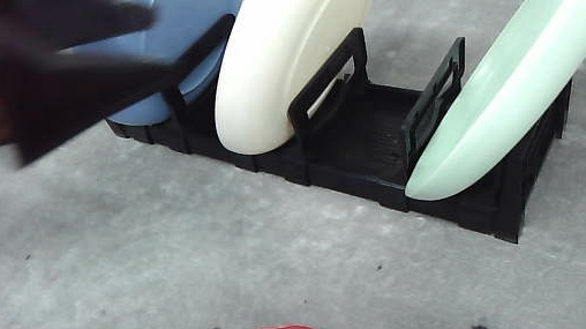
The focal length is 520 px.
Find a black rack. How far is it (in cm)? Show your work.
Location: (361, 146)
Edges: (320, 187), (362, 32)
Apparent size = √((362 − 320)² + (187 − 32)²) = 161 px
Actual size ≈ 13.0 cm
Distance from the camera = focal length × actual size / apparent size = 520 × 13.0 / 161 = 42.0 cm
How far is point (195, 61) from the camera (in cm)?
45.7
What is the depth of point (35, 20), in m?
0.271
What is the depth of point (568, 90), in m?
0.373
